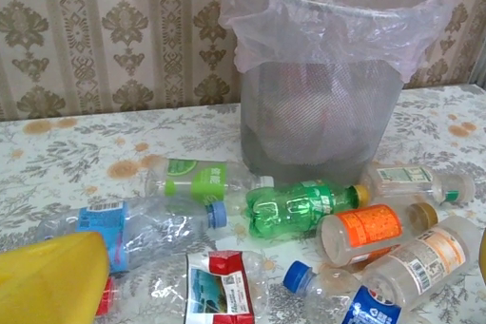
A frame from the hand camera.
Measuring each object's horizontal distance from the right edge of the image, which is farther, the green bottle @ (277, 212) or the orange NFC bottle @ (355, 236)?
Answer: the green bottle
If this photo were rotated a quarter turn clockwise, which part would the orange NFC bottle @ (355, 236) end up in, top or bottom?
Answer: bottom
